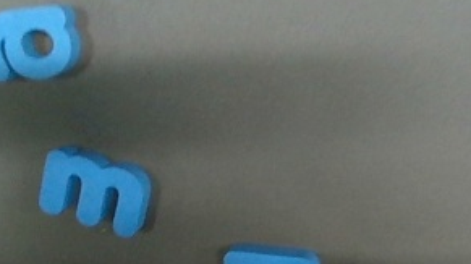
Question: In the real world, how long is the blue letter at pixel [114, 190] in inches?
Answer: 1.5

